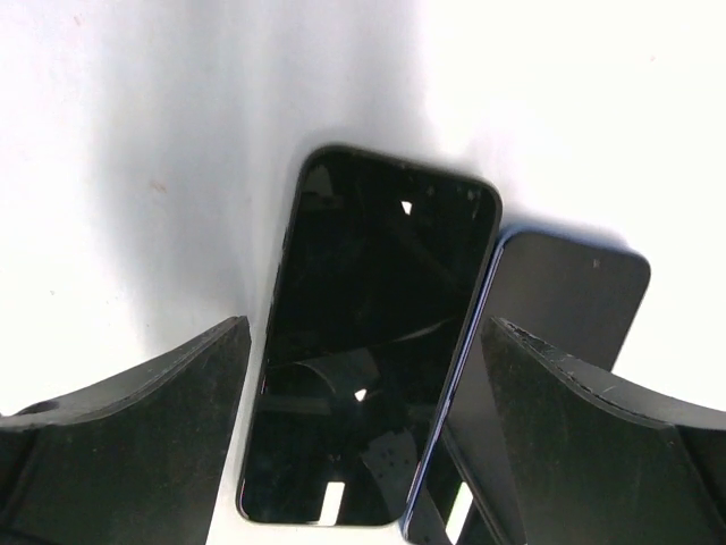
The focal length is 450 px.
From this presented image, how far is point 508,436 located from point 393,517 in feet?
0.291

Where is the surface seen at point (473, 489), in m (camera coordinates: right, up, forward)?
(0.046, -0.093, 0.191)

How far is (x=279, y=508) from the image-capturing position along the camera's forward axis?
0.173m

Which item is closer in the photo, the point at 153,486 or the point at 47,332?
the point at 153,486

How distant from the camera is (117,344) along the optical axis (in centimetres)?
14.7

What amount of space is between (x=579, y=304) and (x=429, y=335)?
0.062 meters

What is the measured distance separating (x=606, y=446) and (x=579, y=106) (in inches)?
5.19

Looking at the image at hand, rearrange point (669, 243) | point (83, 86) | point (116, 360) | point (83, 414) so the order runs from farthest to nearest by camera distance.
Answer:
point (669, 243)
point (116, 360)
point (83, 86)
point (83, 414)

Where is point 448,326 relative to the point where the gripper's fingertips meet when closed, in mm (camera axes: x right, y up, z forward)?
(31, -2, 16)

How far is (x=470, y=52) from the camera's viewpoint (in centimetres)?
14.7

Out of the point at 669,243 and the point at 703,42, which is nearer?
the point at 703,42

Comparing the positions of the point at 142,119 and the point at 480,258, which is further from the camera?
the point at 480,258

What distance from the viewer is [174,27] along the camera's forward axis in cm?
12.7

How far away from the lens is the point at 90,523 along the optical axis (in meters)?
0.069

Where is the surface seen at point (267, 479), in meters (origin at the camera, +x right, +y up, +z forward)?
(-0.039, -0.078, 0.169)

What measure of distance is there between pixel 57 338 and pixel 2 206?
0.044 metres

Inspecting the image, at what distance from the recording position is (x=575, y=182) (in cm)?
16.9

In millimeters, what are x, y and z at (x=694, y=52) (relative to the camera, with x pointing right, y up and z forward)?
(123, 84, 166)

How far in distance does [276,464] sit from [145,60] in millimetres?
143

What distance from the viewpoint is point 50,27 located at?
12.1 centimetres

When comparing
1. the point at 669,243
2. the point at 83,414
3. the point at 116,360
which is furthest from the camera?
the point at 669,243

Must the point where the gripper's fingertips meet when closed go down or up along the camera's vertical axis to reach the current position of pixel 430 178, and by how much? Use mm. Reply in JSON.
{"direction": "up", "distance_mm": 50}

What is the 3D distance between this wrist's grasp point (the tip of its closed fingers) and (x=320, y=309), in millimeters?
17

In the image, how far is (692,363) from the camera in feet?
0.686

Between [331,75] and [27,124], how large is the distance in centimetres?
8.9

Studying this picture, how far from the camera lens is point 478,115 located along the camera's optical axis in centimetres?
15.4

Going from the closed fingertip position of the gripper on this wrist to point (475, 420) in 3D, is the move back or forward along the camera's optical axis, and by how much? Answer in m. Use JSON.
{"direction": "forward", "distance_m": 0.031}
